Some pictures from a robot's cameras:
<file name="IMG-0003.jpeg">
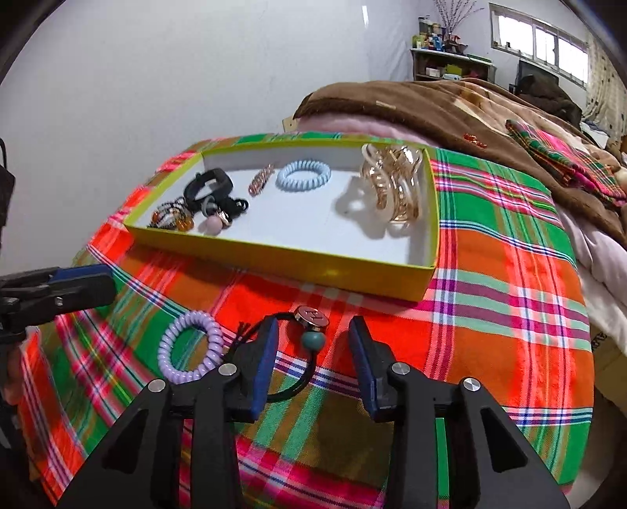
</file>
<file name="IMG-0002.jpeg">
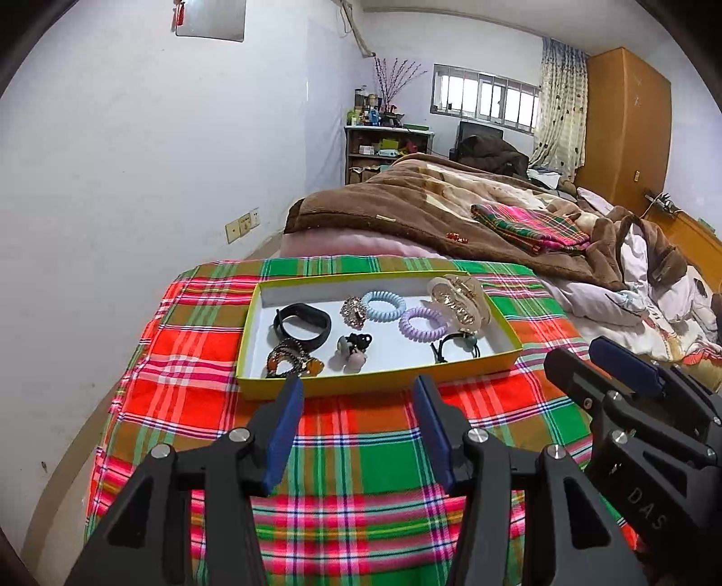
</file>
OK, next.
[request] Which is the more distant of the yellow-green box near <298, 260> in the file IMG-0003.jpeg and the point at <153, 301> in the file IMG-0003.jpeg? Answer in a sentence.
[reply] My answer is the point at <153, 301> in the file IMG-0003.jpeg.
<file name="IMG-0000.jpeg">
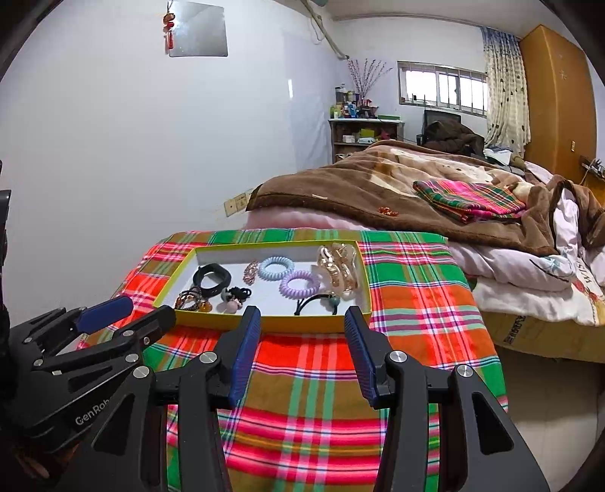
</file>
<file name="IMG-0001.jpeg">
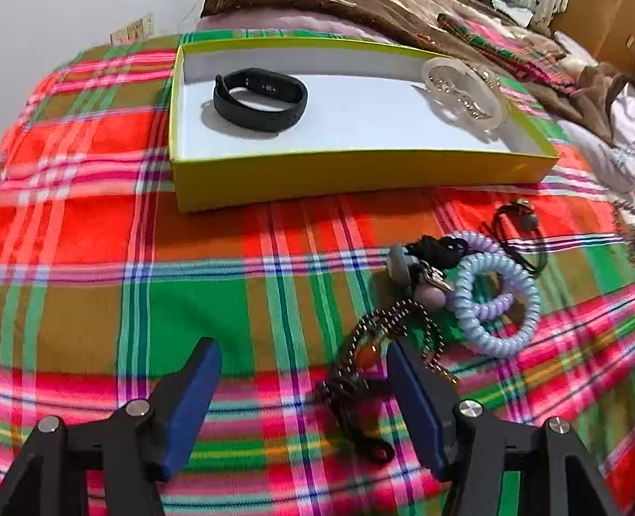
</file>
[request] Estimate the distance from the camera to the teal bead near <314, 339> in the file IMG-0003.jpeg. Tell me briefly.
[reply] I'd estimate 12.1 cm.
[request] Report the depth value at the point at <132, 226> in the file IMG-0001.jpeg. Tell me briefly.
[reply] Around 14.3 cm.
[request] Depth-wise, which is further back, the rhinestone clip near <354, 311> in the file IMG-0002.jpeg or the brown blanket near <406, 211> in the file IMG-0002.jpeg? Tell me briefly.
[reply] It's the brown blanket.
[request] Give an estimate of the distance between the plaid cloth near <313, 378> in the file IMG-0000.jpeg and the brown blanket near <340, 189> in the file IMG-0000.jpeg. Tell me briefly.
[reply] approx 52.1 cm
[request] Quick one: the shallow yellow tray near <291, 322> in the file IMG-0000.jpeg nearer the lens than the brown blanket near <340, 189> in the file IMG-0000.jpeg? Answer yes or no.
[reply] yes
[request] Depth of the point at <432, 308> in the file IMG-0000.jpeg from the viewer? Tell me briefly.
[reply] I'd say 25.9 cm.
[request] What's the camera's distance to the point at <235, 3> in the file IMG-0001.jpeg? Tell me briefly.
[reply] 37.3 cm from the camera.
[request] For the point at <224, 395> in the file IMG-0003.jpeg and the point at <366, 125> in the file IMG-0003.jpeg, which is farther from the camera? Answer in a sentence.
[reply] The point at <366, 125> in the file IMG-0003.jpeg is the more distant one.
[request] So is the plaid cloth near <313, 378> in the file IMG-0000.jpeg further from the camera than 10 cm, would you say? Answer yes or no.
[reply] yes
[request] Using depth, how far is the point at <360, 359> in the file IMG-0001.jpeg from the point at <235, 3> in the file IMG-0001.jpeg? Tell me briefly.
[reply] Roughly 51.1 cm.
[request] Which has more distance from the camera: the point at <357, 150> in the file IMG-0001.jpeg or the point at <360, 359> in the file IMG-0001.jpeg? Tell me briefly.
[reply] The point at <357, 150> in the file IMG-0001.jpeg is further.
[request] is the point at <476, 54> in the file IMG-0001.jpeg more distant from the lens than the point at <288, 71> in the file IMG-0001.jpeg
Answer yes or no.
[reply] yes
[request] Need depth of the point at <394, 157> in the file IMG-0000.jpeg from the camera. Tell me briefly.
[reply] Around 101.4 cm.
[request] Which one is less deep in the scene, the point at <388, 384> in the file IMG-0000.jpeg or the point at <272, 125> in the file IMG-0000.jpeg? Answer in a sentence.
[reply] The point at <388, 384> in the file IMG-0000.jpeg is closer to the camera.
